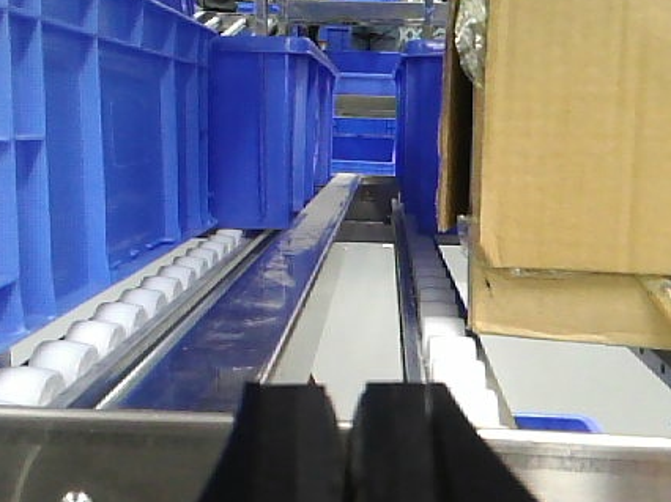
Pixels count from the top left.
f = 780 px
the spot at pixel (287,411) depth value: 10.0 centimeters.
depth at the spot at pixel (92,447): 20.9 centimeters.
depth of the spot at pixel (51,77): 34.2 centimeters.
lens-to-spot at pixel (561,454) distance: 20.7 centimeters.
